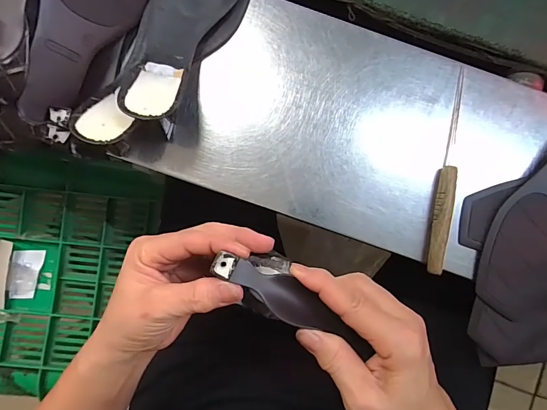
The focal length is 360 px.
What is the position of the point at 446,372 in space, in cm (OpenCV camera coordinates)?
(23.2, 22.4, 46.2)

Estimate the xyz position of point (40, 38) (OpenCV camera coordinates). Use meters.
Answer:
(-0.180, -0.129, 0.300)

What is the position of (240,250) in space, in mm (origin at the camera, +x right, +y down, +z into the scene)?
(-21, 30, 242)

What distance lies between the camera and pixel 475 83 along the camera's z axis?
34.3 cm

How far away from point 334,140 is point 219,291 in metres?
0.186

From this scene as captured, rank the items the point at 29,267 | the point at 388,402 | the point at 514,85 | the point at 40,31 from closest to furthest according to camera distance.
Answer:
the point at 388,402, the point at 40,31, the point at 514,85, the point at 29,267

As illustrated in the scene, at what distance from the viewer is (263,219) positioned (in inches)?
23.77

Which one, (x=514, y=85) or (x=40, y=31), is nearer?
(x=40, y=31)

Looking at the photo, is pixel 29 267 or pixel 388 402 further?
pixel 29 267

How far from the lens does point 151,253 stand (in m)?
0.264

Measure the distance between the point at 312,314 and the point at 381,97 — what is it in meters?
0.216

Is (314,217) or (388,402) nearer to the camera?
(388,402)

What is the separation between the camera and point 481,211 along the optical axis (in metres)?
0.327

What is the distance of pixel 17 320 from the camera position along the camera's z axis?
22.36 inches

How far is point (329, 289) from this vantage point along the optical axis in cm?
23.8

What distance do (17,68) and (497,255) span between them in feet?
1.396

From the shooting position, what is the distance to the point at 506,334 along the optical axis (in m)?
0.322

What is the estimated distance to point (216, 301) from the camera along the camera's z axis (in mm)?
237

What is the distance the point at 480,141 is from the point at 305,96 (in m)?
0.176

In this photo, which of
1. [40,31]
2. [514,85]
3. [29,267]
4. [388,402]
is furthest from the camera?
[29,267]

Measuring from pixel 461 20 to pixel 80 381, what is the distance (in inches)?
18.62

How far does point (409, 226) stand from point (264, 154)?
0.155 meters

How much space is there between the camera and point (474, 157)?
1.111 ft
